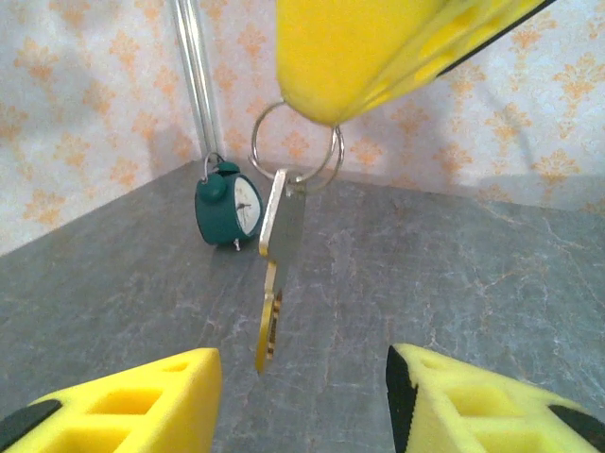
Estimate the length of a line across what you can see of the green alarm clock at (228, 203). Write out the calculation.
Real size ≈ 10.0 cm
Edge pixels: (221, 243), (236, 165)
Size in the image = √((236 - 221)² + (243 - 165)²) = 79 px
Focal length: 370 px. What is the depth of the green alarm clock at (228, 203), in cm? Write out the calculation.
Distance from the camera = focal length · real size / size in the image = 370 · 10.0 / 79 = 46.8 cm
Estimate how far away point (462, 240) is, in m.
0.449
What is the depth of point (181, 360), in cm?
8.4
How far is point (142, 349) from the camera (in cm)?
33.1
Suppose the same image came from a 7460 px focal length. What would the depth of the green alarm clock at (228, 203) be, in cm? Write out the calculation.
Distance from the camera = focal length · real size / size in the image = 7460 · 10.0 / 79 = 944.3 cm
